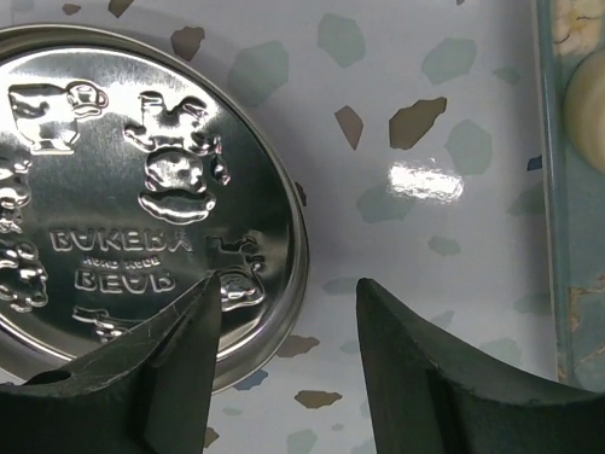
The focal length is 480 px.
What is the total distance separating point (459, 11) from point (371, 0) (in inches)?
0.98

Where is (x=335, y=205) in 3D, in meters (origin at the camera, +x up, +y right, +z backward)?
(0.007, 0.011, -0.160)

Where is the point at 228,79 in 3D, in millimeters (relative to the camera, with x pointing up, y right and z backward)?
(44, -22, -142)

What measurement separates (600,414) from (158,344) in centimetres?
7.4

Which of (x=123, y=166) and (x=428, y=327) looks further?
(x=123, y=166)

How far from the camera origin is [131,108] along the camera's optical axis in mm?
144

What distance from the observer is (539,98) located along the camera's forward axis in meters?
0.143

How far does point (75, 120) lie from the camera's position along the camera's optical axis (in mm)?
146

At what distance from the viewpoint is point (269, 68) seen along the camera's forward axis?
0.140m

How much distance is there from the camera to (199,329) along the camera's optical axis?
116 mm

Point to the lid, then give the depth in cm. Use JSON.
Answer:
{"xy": [102, 188], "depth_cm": 15.6}

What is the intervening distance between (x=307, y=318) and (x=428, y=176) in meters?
0.069

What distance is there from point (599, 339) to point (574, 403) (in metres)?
0.164

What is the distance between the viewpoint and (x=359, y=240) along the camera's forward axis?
0.166 meters

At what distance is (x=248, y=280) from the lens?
0.171 m

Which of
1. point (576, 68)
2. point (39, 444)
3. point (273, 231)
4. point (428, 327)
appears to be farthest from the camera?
point (273, 231)

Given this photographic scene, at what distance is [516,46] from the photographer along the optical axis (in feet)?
0.449
